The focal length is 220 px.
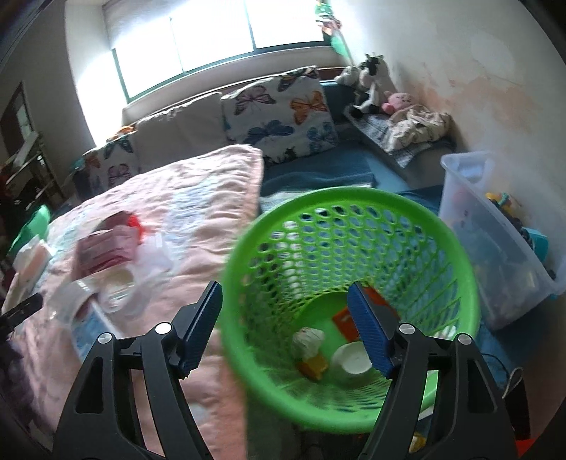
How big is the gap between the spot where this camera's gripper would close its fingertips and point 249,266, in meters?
0.113

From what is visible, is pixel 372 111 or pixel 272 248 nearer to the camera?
pixel 272 248

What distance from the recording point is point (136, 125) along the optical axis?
1.020 metres

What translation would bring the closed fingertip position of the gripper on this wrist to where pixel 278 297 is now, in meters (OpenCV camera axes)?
(-0.010, 0.066, 0.182)

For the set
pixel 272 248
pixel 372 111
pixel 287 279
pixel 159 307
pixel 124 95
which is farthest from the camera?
pixel 124 95

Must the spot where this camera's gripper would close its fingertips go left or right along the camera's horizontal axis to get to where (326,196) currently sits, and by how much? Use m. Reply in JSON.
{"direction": "right", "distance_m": 0.053}

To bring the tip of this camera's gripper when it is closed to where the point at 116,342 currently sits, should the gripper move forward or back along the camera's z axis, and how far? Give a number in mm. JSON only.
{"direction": "back", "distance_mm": 72}

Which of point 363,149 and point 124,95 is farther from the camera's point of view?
point 124,95

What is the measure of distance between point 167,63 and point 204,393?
2359mm

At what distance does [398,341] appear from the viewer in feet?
0.221

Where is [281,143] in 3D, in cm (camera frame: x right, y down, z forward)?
(-1.9, -43.5, 105.9)

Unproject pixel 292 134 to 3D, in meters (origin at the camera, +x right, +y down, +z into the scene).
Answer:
(0.040, -0.481, 1.052)

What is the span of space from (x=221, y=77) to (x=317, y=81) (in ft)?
3.298

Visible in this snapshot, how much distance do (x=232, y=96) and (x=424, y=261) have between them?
1138 millimetres

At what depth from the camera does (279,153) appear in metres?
1.076

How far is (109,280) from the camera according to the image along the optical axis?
0.663 ft

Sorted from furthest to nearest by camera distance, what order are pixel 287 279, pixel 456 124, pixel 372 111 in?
pixel 372 111
pixel 456 124
pixel 287 279

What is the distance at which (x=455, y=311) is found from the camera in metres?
0.164

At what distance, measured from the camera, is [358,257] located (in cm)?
33.8

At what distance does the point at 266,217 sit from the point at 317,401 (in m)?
0.207

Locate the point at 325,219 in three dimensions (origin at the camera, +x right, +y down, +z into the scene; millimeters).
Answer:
(55, -12, 294)

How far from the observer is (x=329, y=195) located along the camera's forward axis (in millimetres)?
278

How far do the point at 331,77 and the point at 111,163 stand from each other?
1575 millimetres

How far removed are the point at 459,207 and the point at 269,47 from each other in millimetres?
1971

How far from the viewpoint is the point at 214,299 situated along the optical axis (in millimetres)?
103

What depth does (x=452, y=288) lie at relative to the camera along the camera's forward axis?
183 mm

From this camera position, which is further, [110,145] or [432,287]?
[110,145]
